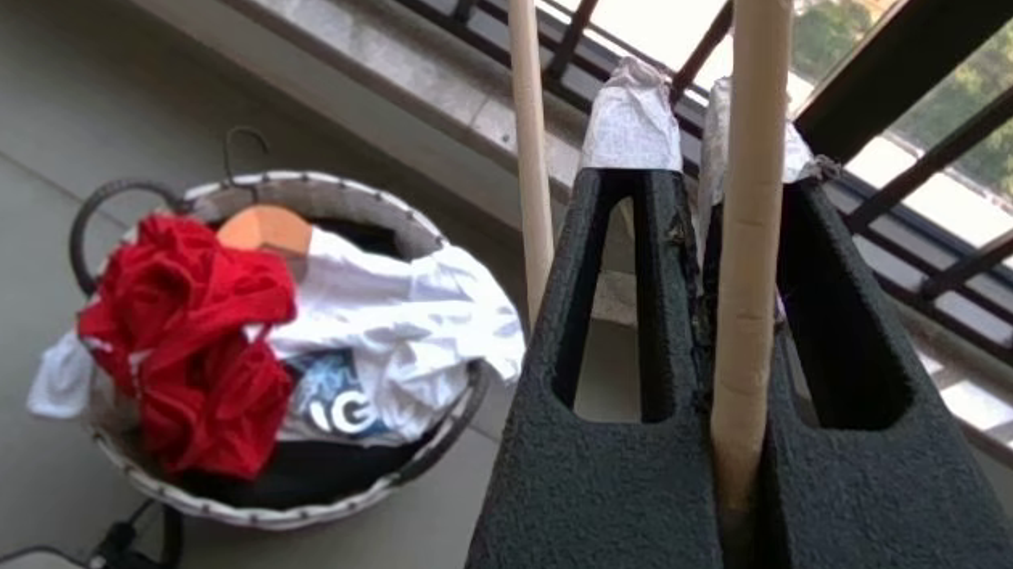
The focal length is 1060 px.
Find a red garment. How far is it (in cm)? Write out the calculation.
Position in the image: (185, 335)
Opposite edges: (89, 307), (294, 388)
Span in pixels = √((294 − 89)² + (388 − 307)²) = 220 px
Real span ≈ 18.9 cm
Depth = focal length × real span ÷ span in pixels = 1060 × 18.9 ÷ 220 = 91.1 cm
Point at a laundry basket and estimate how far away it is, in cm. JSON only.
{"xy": [401, 212], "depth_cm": 108.8}
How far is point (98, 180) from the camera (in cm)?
134.0
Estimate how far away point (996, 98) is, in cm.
95.0
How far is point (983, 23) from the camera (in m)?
0.90
